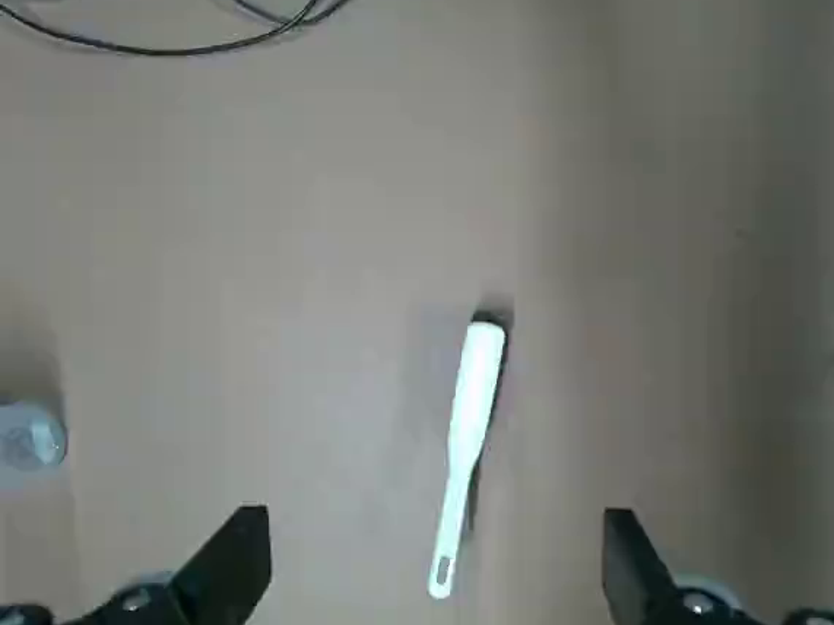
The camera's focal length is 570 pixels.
Prompt: How far forward, along the gripper's axis, is the brush handle from the tips of the jaws? I need it in cm.
Response: 37.6

